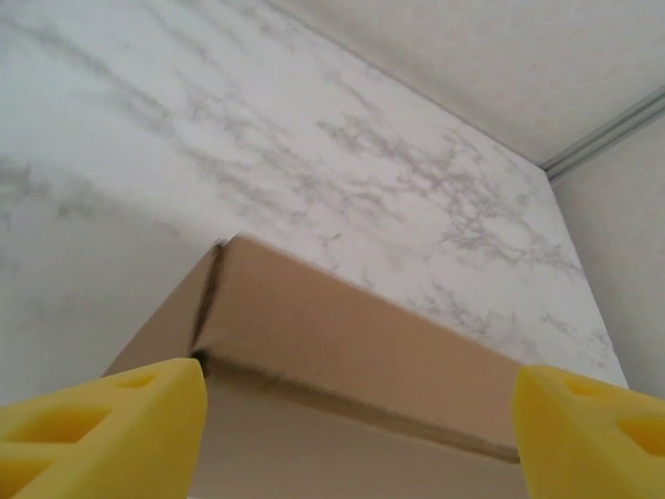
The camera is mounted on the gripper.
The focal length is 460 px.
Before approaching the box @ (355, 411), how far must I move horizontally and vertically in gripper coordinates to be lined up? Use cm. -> 0.2 centimeters left; 4.7 centimeters down
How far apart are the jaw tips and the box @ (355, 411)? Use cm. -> around 5.8 centimeters
